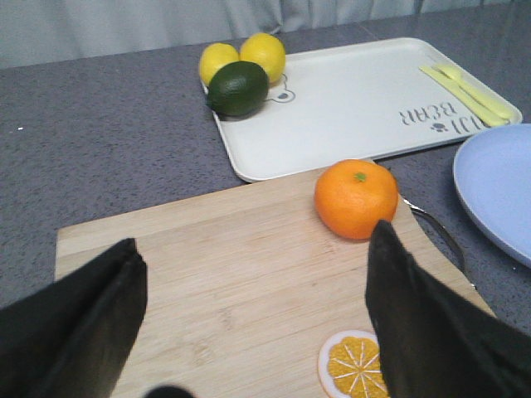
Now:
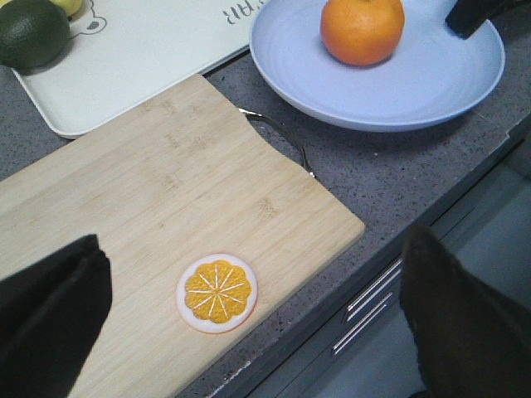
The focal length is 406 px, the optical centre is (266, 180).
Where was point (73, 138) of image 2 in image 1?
[249, 182]
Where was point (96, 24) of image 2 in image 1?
[286, 95]
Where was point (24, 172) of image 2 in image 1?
[205, 197]
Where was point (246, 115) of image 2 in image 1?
[411, 208]
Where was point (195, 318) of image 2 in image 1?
[334, 389]
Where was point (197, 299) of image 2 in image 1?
[338, 370]
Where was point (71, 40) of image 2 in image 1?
[263, 102]
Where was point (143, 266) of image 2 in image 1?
[290, 316]
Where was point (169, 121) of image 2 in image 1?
hidden
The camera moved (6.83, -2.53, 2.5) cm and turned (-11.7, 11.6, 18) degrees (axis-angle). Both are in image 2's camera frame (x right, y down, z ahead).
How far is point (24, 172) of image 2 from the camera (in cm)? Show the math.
Match in image 1: (205, 197)
Lens distortion: small
Corrected for the turn = (205, 197) rotated by (11.7, -11.6, -18) degrees = (113, 146)
Disparity in x = 113 - 24 = 89 px
Pixels from centre = 113 - 266 = -153 px
Depth = (focal length * move right - pixels from centre * move ahead) / disparity = (406 * 6.83 - (-153) * 2.5) / 89 = (2772.98 - (-382.5)) / 89 = 3155.48 / 89 = 35.5 cm
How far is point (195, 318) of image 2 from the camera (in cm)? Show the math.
Match in image 1: (334, 389)
Lens distortion: small
Corrected for the turn = (334, 389) rotated by (11.7, -11.6, -18) degrees = (293, 275)
Disparity in x = 293 - 195 = 98 px
Pixels from centre = 293 - 266 = 27 px
Depth = (focal length * move right - pixels from centre * move ahead) / disparity = (406 * 6.83 - 27 * 2.5) / 98 = (2772.98 - 67.5) / 98 = 2705.48 / 98 = 27.6 cm
